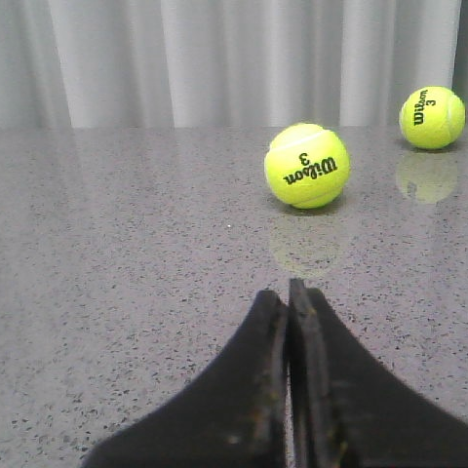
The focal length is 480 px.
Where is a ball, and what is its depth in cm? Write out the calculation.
Location: (432, 117)
Edge pixels: (399, 117), (464, 117)
Apparent size = 464 - 399 = 65 px
True size ≈ 6.6 cm
Distance = focal length · true size / apparent size = 480 · 6.6 / 65 = 48.7 cm
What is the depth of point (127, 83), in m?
0.651
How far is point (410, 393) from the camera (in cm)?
7.1
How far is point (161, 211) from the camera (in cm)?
39.3
